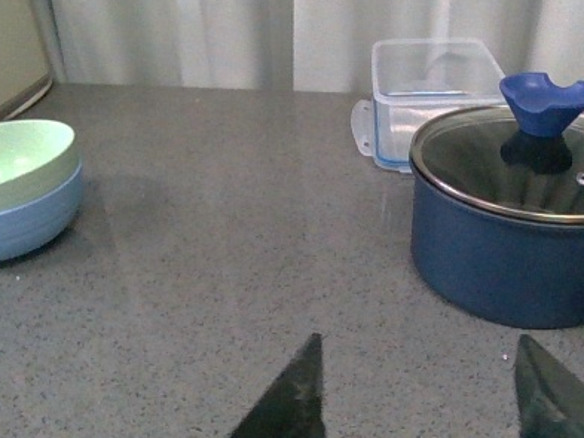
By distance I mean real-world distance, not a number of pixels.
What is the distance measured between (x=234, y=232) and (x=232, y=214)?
30mm

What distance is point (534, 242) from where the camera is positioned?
0.33m

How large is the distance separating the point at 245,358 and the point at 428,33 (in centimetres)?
51.7

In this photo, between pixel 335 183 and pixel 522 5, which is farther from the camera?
pixel 522 5

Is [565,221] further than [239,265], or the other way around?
[239,265]

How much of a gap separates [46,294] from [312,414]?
393mm

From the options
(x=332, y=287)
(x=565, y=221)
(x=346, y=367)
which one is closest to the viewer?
(x=565, y=221)

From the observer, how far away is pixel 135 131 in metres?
0.68

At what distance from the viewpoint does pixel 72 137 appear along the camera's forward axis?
0.47 meters

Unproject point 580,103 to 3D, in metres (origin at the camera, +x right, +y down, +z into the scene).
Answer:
(0.176, -0.071, 0.343)

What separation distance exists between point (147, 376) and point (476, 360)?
0.643 ft

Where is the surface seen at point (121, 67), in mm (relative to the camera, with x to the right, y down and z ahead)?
(-225, -202, 815)

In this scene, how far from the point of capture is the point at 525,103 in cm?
36.3

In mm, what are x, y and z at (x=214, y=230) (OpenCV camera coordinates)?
(-61, 10, 491)

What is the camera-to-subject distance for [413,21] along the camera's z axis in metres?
0.72

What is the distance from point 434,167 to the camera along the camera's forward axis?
374mm

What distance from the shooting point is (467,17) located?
27.21 inches

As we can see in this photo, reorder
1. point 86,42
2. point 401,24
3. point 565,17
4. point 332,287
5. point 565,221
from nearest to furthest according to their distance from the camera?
point 565,221 < point 332,287 < point 565,17 < point 401,24 < point 86,42

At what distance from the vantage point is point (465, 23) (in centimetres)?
69.5

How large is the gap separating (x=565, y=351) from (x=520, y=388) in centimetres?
29.7

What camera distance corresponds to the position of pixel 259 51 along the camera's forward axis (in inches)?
30.61

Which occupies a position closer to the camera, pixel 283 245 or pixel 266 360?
pixel 266 360

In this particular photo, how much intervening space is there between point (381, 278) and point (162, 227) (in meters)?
0.19
